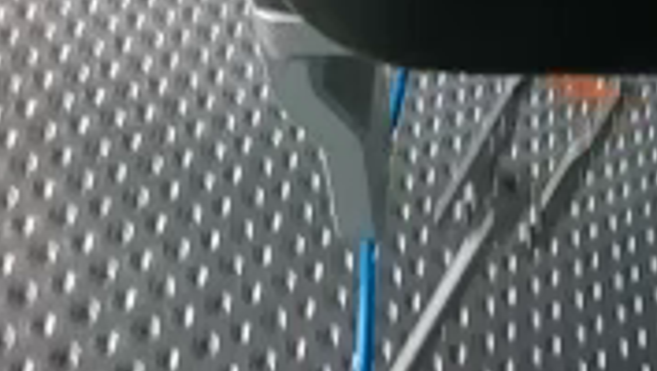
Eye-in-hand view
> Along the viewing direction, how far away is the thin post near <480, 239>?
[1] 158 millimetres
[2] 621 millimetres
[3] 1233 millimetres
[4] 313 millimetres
[4] 313 millimetres
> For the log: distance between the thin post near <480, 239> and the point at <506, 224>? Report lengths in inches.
0.3 inches.
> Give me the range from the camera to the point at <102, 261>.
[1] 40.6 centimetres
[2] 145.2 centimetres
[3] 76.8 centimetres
[1] 40.6 centimetres
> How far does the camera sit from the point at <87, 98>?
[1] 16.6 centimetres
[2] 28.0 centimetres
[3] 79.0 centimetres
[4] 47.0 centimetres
[4] 47.0 centimetres
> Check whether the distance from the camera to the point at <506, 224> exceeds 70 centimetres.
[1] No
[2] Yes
[1] No
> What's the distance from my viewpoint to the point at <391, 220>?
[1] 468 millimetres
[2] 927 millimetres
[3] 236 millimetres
[1] 468 millimetres
